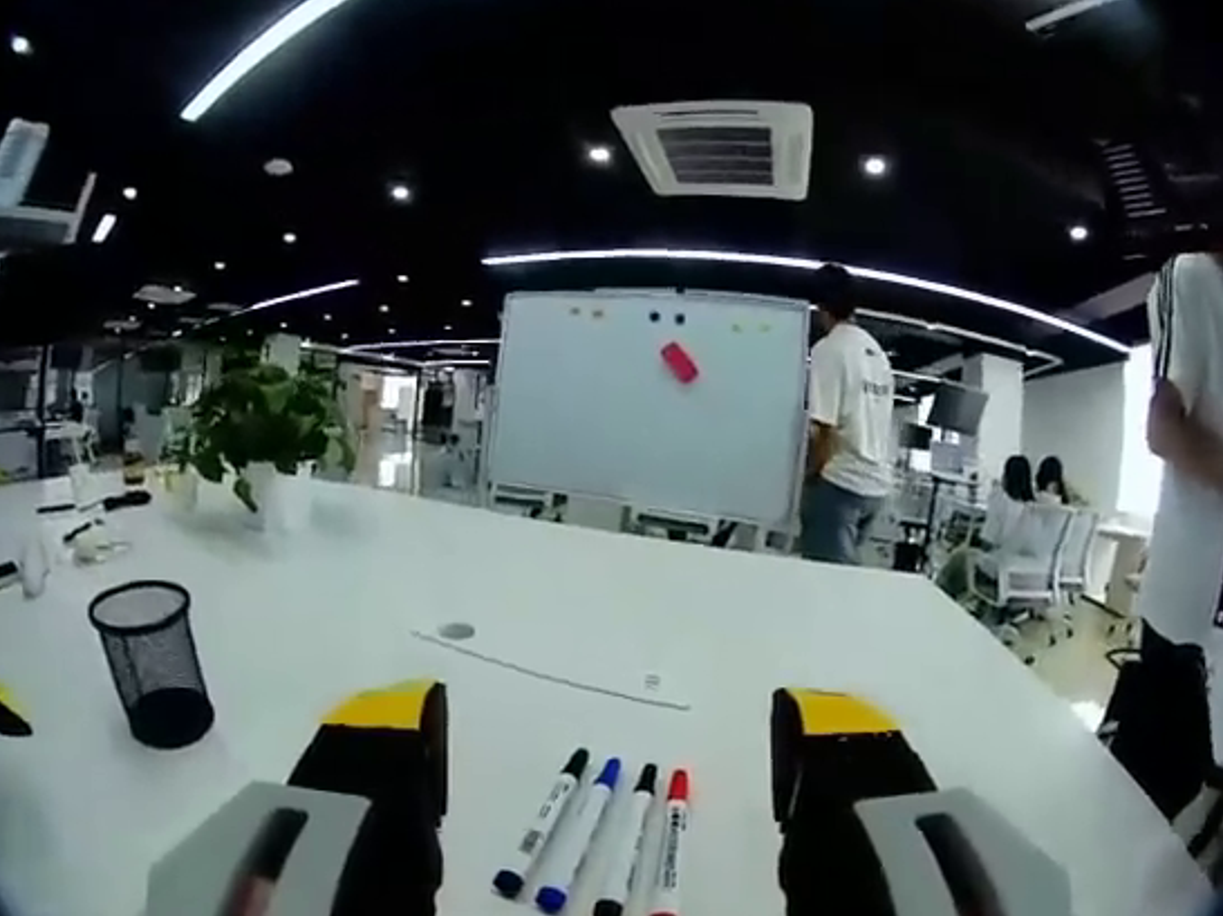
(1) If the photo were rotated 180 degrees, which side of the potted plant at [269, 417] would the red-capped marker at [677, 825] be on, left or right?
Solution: left
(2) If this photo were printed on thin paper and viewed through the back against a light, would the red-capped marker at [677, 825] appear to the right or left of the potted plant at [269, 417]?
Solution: left
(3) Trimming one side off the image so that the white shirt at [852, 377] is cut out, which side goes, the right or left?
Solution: right
